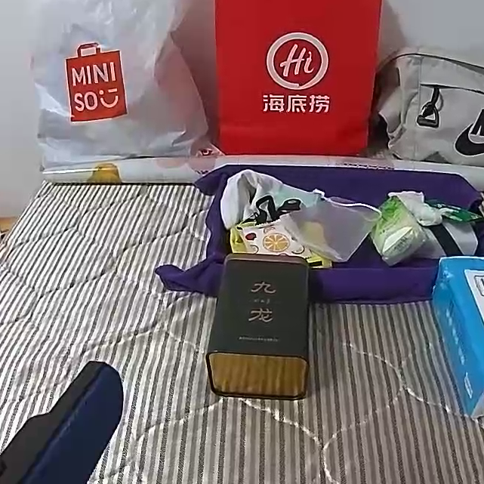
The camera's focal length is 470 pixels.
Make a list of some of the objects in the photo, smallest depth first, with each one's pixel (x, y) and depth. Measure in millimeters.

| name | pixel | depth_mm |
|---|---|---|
| dark green box | [257, 346] | 350 |
| yellow package | [272, 238] | 497 |
| white plastic bag | [333, 229] | 523 |
| red paper bag | [94, 77] | 538 |

